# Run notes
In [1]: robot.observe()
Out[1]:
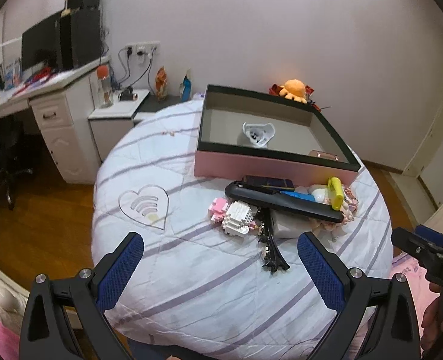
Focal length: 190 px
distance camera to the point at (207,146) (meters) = 0.229
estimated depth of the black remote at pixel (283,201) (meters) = 0.201
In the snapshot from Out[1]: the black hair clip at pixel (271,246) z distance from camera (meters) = 0.194
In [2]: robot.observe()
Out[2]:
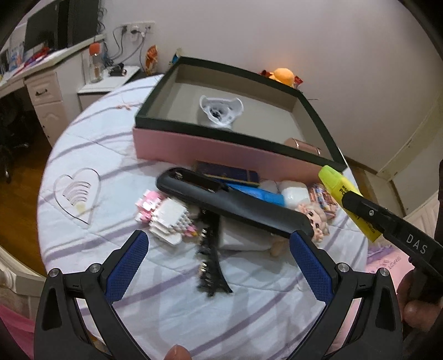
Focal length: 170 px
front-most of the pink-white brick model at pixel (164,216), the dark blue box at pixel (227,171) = pink-white brick model
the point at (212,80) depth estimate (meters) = 0.311
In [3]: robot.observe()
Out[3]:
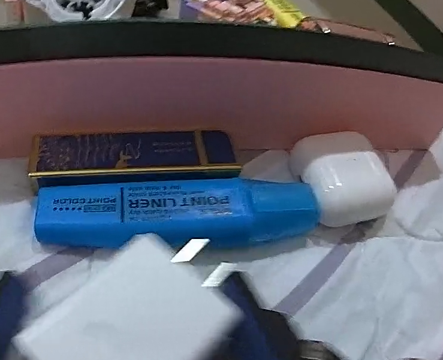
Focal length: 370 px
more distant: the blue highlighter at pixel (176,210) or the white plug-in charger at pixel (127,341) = blue highlighter
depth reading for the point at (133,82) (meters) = 0.119
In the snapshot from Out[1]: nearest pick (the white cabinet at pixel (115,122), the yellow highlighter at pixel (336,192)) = yellow highlighter
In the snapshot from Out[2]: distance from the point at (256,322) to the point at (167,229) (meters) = 0.119
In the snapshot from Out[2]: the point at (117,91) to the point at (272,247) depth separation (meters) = 0.095
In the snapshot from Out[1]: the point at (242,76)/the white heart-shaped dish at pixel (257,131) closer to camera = white heart-shaped dish at pixel (257,131)
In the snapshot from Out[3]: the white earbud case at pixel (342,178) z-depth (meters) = 0.141
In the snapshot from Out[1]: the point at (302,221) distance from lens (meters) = 0.212
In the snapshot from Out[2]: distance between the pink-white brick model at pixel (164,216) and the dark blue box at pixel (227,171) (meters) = 0.089
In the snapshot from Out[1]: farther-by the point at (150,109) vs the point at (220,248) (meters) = 0.800
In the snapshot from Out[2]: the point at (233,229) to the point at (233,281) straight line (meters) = 0.049
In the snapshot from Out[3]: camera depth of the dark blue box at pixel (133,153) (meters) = 0.131
